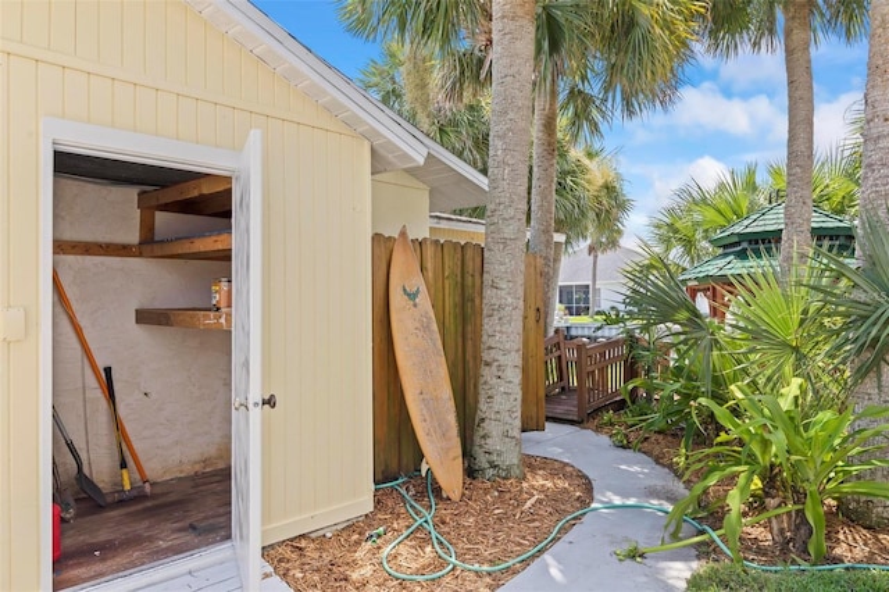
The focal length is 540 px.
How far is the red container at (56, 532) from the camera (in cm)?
305.6
